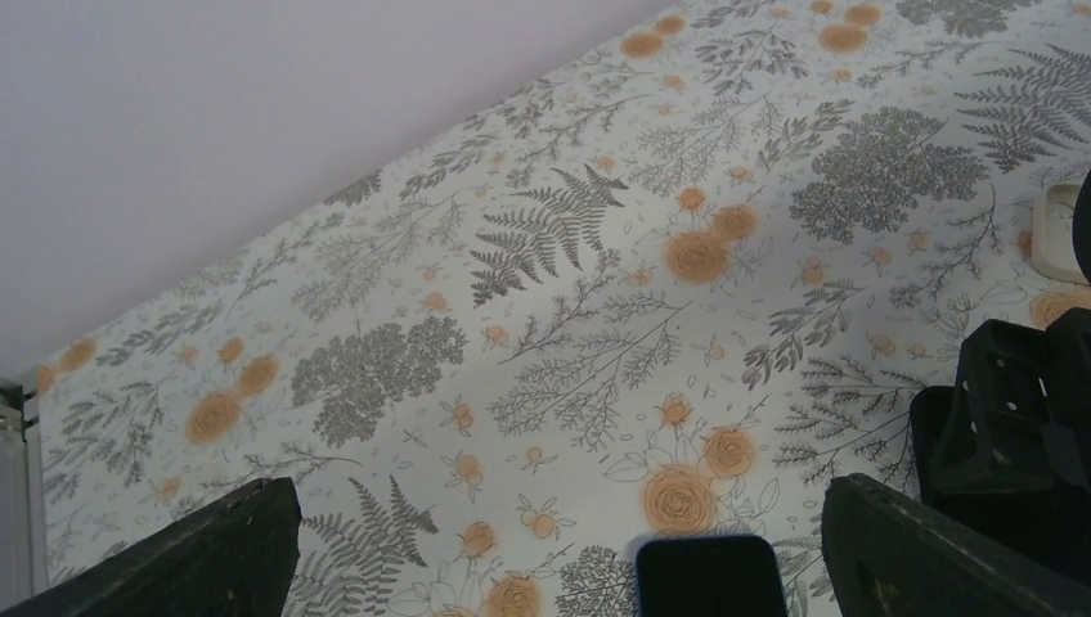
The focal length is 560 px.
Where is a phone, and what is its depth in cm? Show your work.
Location: (710, 577)
Edges: (637, 576), (779, 576)
Size in the image = 779 - 637 = 142 px
True size: about 7.0 cm
Distance from the camera = focal length * true size / size in the image = 560 * 7.0 / 142 = 27.6 cm
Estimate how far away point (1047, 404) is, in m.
0.22
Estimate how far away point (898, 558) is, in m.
0.07
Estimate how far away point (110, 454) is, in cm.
39.4
